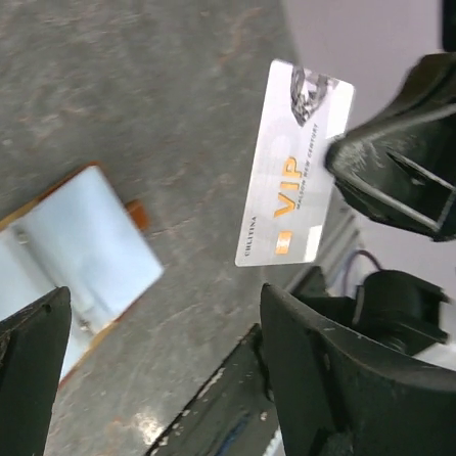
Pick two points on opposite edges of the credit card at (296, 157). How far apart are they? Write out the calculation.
Actual span ~ 8.3 cm
Endpoints: (277, 263), (313, 73)
Span in the image = sqrt((313 - 277)**2 + (263 - 73)**2) = 193 px
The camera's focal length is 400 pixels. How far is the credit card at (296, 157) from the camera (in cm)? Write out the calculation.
Distance = focal length * actual span / span in the image = 400 * 8.3 / 193 = 17.2 cm
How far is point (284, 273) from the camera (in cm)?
49.6
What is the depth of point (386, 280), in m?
0.41
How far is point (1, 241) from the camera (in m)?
0.23
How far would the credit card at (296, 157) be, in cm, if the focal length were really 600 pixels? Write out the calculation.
Distance = focal length * actual span / span in the image = 600 * 8.3 / 193 = 25.8 cm
